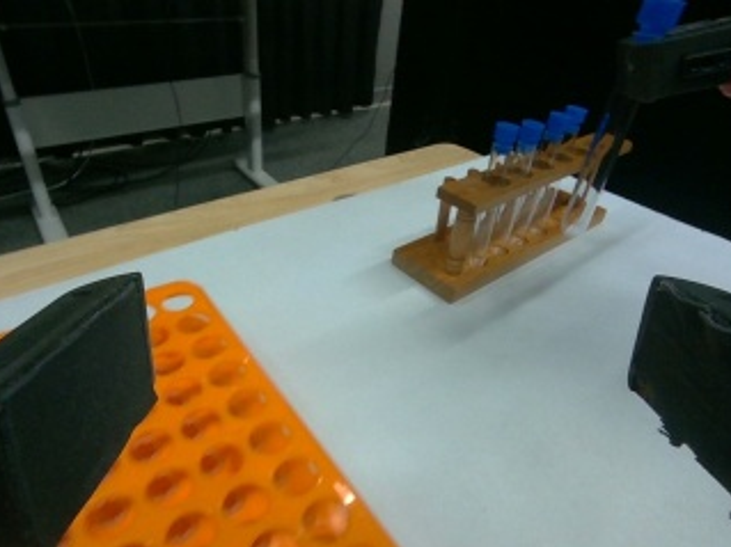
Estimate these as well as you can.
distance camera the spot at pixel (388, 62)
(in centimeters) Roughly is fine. About 286cm.
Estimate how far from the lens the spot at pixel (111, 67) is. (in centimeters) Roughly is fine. It's roughly 174cm from the lens.
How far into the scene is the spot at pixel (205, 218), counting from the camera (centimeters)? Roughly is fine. Depth: 50cm.
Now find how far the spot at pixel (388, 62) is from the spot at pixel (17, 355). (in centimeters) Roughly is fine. It's about 306cm.
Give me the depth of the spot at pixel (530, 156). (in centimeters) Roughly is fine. 39cm.
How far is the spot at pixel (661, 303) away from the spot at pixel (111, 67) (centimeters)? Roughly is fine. They're about 205cm apart.
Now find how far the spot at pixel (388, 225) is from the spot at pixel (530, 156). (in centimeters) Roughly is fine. Estimated: 15cm.
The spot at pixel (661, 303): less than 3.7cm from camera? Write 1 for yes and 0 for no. 0
